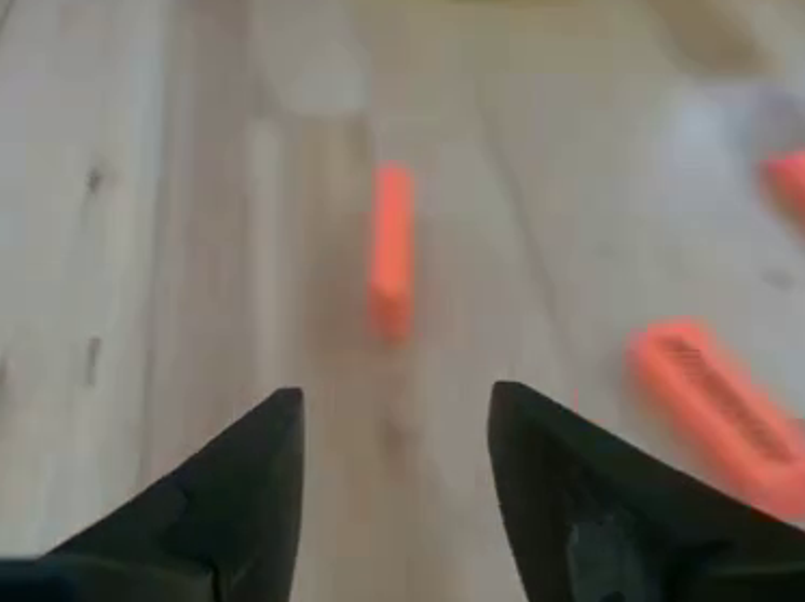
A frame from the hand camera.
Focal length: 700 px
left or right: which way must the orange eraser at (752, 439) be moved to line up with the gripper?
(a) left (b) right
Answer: a
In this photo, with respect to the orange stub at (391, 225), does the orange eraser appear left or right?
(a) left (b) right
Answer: b
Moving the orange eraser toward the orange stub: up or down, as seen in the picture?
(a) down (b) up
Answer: b
